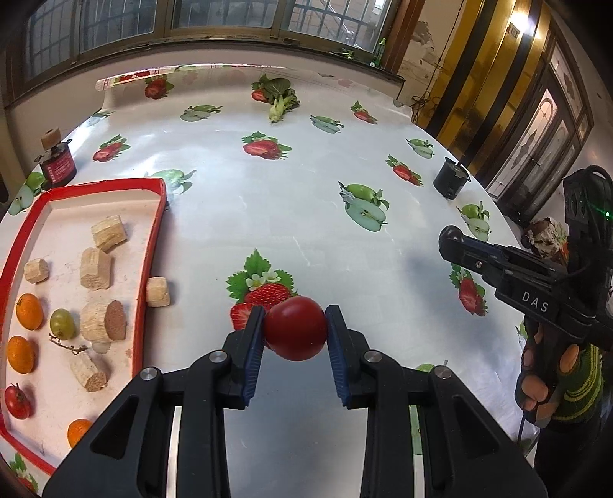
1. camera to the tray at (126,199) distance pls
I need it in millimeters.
I'd say 219 millimeters.
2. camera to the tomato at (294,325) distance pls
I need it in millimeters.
I'd say 103 millimeters.
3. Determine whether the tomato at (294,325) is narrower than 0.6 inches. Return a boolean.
false
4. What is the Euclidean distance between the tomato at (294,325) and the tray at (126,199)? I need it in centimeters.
24.5 centimeters or so.
